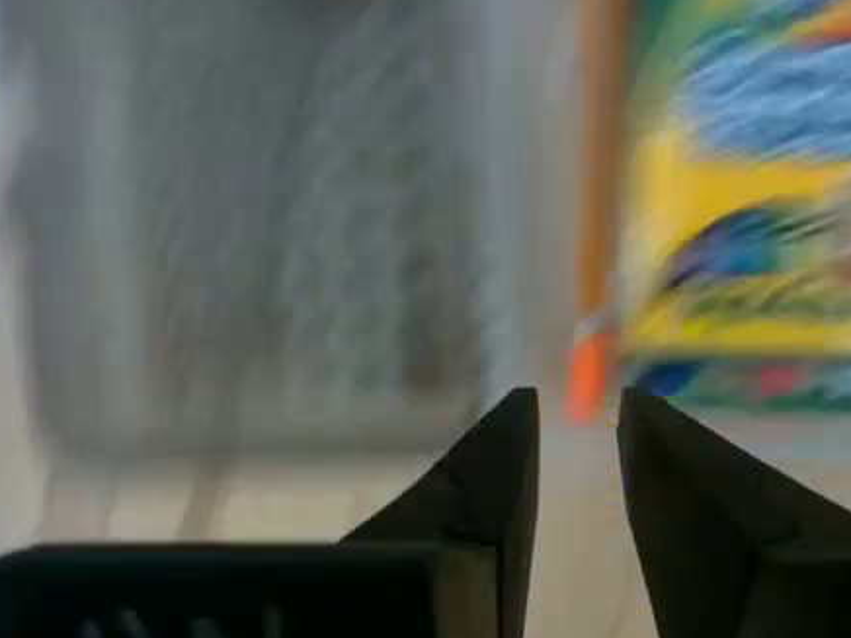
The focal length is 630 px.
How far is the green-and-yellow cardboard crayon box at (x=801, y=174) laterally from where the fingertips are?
7.2 centimetres right.
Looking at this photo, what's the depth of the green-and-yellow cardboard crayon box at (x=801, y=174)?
18.3 centimetres.
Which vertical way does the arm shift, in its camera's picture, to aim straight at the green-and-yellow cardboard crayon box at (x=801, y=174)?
Up.
